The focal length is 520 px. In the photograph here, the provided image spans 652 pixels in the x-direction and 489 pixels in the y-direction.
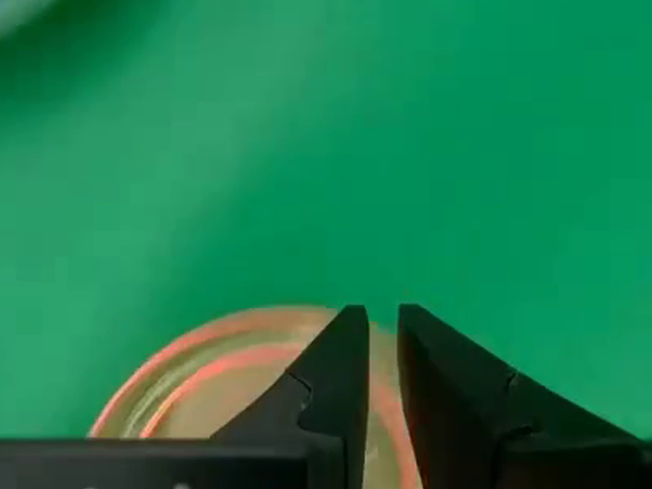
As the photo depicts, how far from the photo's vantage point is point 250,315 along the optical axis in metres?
0.207

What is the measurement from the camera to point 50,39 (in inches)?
7.49

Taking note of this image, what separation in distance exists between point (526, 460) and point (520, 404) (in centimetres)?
1.5

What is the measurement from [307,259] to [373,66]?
8.4 centimetres

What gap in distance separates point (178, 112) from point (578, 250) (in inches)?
7.23

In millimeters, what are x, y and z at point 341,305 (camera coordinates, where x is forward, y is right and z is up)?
(216, 6, -25)

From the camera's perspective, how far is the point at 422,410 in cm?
8.3

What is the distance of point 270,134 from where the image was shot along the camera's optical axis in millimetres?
208

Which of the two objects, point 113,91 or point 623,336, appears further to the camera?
point 623,336

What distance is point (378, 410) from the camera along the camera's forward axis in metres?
0.216

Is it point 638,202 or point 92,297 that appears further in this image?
point 638,202

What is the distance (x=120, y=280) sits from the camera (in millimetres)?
198

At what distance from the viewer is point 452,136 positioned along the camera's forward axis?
22.3cm

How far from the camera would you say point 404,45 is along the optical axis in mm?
217

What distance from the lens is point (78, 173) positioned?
194 mm

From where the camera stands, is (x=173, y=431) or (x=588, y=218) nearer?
(x=173, y=431)

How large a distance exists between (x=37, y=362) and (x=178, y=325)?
0.052 m

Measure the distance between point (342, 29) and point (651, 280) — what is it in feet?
0.603

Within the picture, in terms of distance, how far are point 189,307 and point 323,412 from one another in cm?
15.0

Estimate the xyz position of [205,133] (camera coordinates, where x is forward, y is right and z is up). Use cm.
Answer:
(20.3, -4.7, 4.3)

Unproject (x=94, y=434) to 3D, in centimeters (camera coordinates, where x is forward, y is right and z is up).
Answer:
(19.3, -8.6, -7.0)
